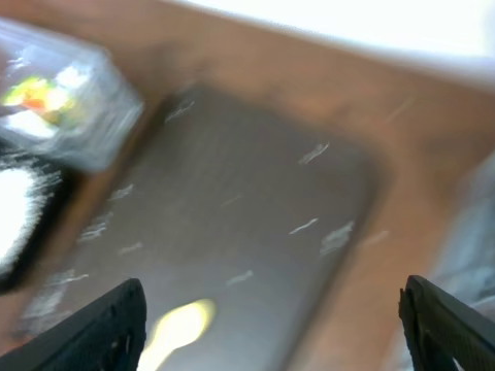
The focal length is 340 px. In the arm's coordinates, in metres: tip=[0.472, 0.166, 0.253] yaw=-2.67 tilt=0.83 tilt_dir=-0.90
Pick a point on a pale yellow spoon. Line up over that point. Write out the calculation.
Pale yellow spoon: pixel (179, 328)
Spot straight below the gripper: (322, 313)
Error right in the image ≈ -0.148 m
Error up in the image ≈ -0.015 m
Image right, in the arm's axes = (cos(yaw), sin(yaw)) = (cos(-2.67), sin(-2.67)) = (-0.891, -0.454)
Image up, in the arm's axes = (-sin(yaw), cos(yaw)) = (0.454, -0.891)
Move = error right * image right + error up * image up = -0.148 * (-0.891, -0.454) + (-0.015) * (0.454, -0.891) = (0.125, 0.081) m
Goal = tip + move = (0.472, 0.166) + (0.125, 0.081) = (0.597, 0.247) m
Distance to move = sqrt(0.125^2 + 0.081^2) = 0.149 m
Already lined up (within 0.02 m)? 0.149 >= 0.02, so no
